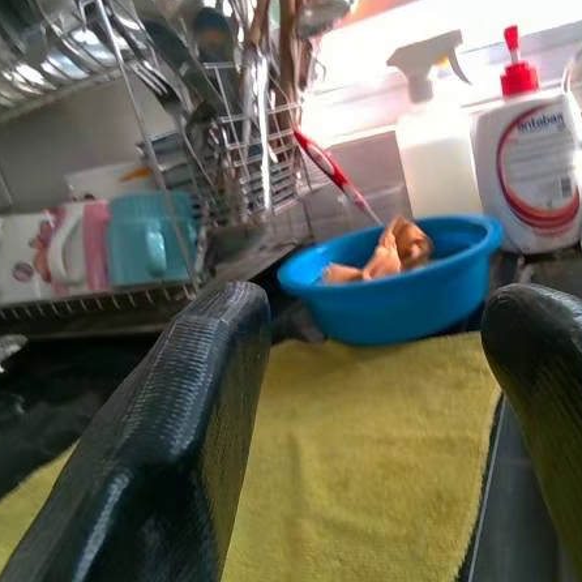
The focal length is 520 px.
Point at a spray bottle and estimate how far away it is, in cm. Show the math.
Location: (431, 135)
Edges: (396, 130), (469, 121)
Size in the image = √((469 - 396)² + (130 - 121)²) = 74 px
True size ≈ 7.2 cm
Depth = focal length · true size / size in the image = 520 · 7.2 / 74 = 50.6 cm
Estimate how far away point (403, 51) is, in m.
0.50
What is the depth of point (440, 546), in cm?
18.1
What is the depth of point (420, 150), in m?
0.50
